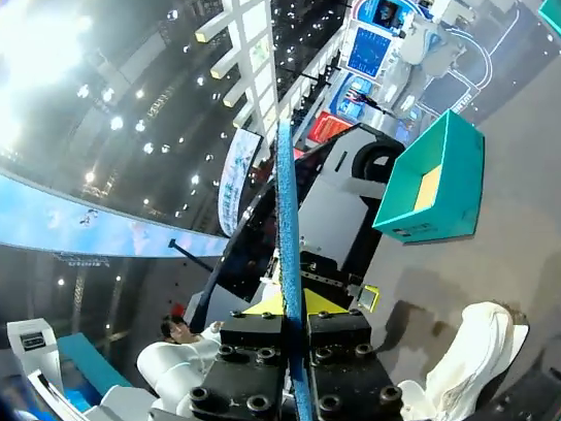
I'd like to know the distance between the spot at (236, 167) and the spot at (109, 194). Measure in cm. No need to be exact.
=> About 398 centimeters.
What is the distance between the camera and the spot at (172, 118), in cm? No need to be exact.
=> Its depth is about 480 centimeters.
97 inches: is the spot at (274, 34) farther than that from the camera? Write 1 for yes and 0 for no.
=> 1
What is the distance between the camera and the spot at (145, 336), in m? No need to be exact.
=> Around 5.85 meters.
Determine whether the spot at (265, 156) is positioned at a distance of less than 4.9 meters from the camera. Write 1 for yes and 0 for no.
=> 0
